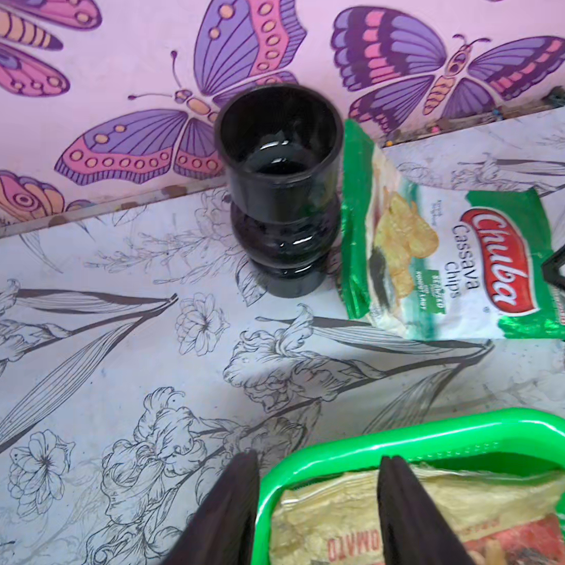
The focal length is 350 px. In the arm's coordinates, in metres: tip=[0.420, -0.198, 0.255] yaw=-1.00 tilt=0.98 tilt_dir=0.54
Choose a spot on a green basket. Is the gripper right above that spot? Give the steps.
Green basket: at (524, 442)
Going straight down, the gripper lands at: (314, 479)
Error right in the image ≈ 0.144 m
Error up in the image ≈ 0.019 m
Image right, in the arm's axes = (cos(yaw), sin(yaw)) = (cos(-1.00), sin(-1.00)) = (0.540, -0.841)
Image up, in the arm's axes = (-sin(yaw), cos(yaw)) = (0.841, 0.540)
Move = error right × image right + error up × image up = 0.144 × (0.540, -0.841) + 0.019 × (0.841, 0.540) = (0.094, -0.111) m
Target = tip + move = (0.420, -0.198) + (0.094, -0.111) = (0.514, -0.309) m
Length of the move = √(0.094² + (-0.111)²) = 0.145 m
Lined up (within 0.02 m)? 0.145 ≥ 0.02, so no
